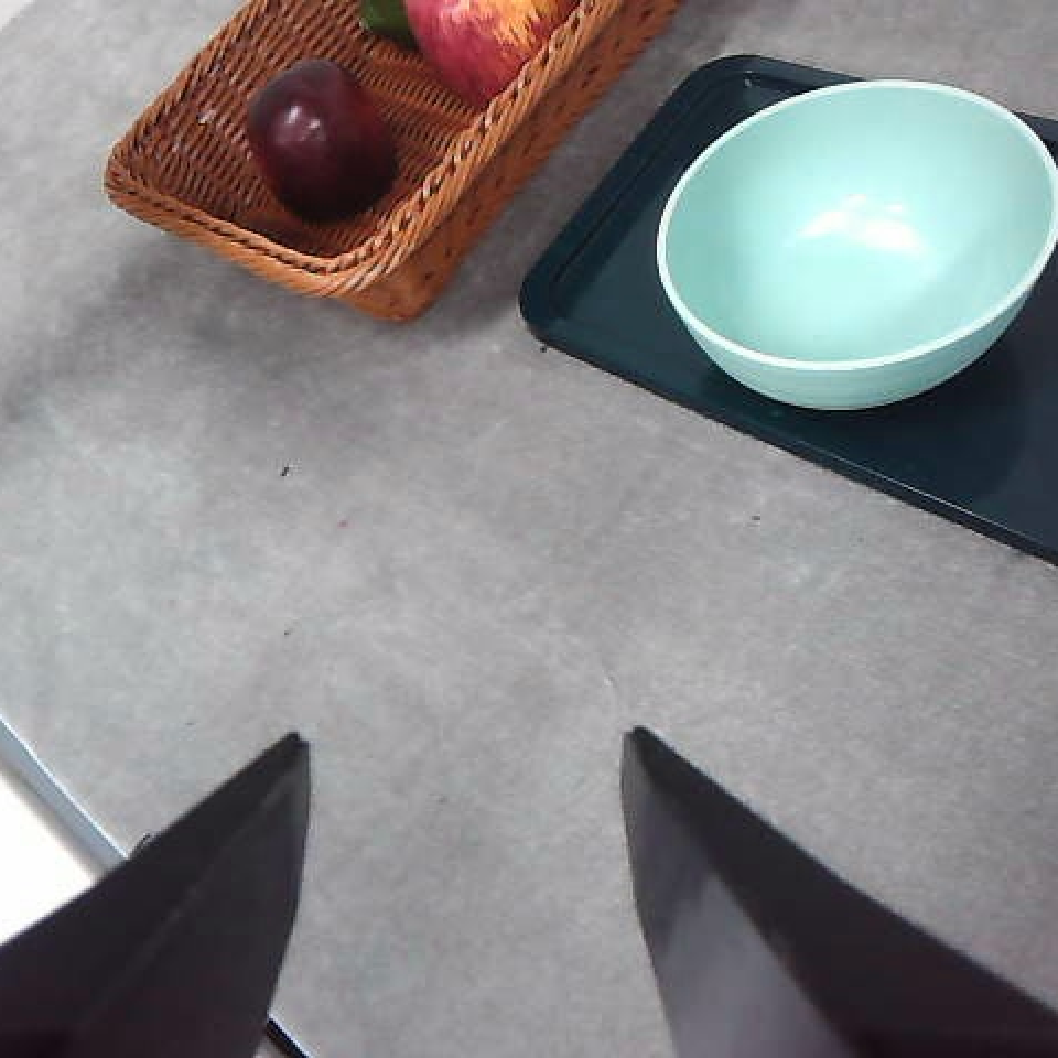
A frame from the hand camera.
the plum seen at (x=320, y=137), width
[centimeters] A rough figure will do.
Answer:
6 centimeters.
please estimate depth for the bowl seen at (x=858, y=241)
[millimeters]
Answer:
371 millimeters.
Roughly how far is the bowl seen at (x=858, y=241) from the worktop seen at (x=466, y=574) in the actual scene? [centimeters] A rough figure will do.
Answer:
19 centimeters.
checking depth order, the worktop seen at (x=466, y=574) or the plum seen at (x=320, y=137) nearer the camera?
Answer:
The worktop.
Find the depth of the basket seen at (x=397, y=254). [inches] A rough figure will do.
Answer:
15 inches.
